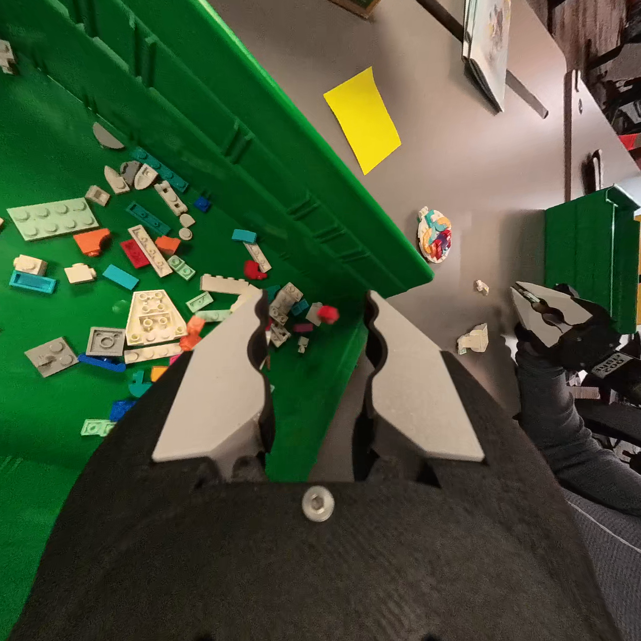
1. camera to the surface at (217, 267) distance pls
Roughly 19.4 centimeters.
2. Compared with the surface at (57, 608), is the surface at (2, 229) farther from the camera? True or false?
True.
3. How much extra depth does the surface at (548, 262) have over the surface at (115, 220)?
Roughly 40.7 centimeters.
4. Who's farther from the camera here, the surface at (26, 542) or the surface at (36, 331)?
The surface at (36, 331).
5. What's the 3D distance the surface at (36, 331) to the surface at (548, 262)?
Roughly 77.2 centimeters.
6. What distance separates the surface at (217, 267) from the surface at (2, 229)?
Roughly 10.4 centimeters.
7. Now find how far the surface at (57, 608) is from the surface at (115, 220).
Roughly 17.8 centimeters.
